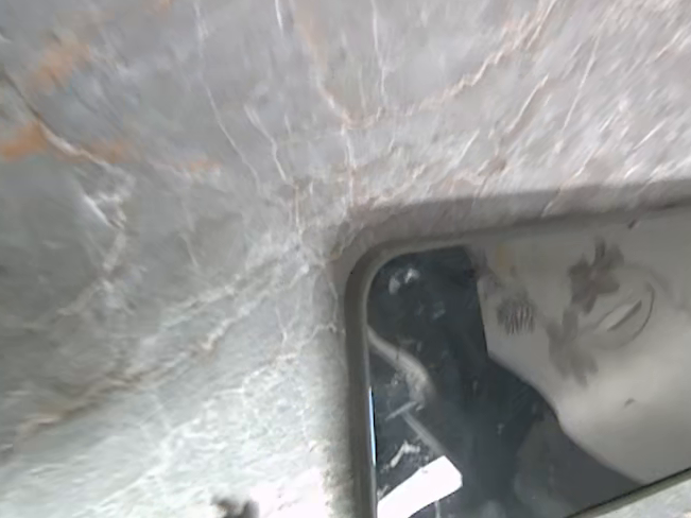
Q1. Tell me the distance from the viewpoint to the spot at (462, 487). (in centimetres)
A1. It's 17.9 centimetres away.

Q2. In terms of distance from the camera, does the spot at (506, 477) exceed the spot at (96, 333)? Return a boolean.
A2. true

Q3. Of the spot at (5, 295) and the spot at (662, 491), which is a longer way from the camera?
A3. The spot at (662, 491) is farther.

